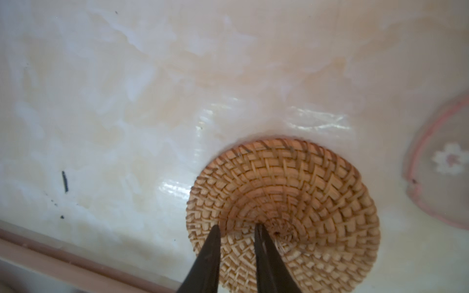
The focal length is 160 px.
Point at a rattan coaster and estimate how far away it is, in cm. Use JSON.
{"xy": [292, 182], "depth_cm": 8.2}
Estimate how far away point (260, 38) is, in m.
0.08
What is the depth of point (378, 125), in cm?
7.7
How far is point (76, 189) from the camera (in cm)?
11.8
